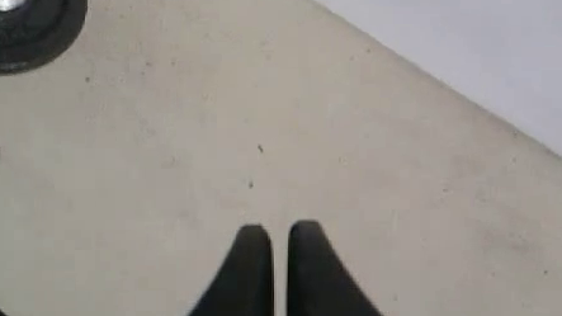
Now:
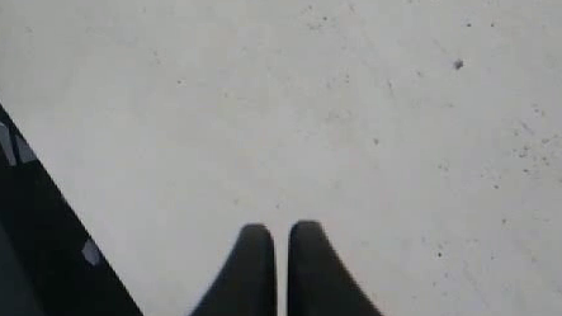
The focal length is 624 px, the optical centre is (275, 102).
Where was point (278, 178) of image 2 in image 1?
[153, 256]
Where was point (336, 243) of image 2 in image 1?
[194, 288]
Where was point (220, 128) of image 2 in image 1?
[108, 229]
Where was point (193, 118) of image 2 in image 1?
[86, 225]
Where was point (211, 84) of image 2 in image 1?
[98, 202]
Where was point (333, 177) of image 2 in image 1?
[188, 251]
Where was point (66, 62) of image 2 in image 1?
out of view
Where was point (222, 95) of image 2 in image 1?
[107, 209]
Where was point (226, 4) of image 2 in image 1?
[104, 151]
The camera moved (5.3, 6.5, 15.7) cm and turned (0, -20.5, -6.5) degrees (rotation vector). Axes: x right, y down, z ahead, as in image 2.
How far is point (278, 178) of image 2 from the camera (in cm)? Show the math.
Match in image 1: (153, 256)
Lens distortion: small
Without the rotation = (153, 256) rotated by (0, 20.5, 6.5) degrees = (362, 253)
Parallax in x = 362 - 278 = 84 px
Pixels from centre = 362 - 275 = 87 px
Depth = (focal length · move right - pixels from centre · move ahead) / parallax = (624 · 5.3 - 87 · 15.7) / 84 = (3307.2 - 1365.9) / 84 = 1941.3 / 84 = 23.1 cm
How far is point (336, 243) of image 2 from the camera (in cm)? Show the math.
Match in image 1: (194, 288)
Lens distortion: small
Without the rotation = (194, 288) rotated by (0, 20.5, 6.5) degrees = (399, 293)
Parallax in x = 399 - 336 = 63 px
Pixels from centre = 399 - 275 = 124 px
Depth = (focal length · move right - pixels from centre · move ahead) / parallax = (624 · 5.3 - 124 · 15.7) / 63 = (3307.2 - 1946.8) / 63 = 1360.4 / 63 = 21.6 cm
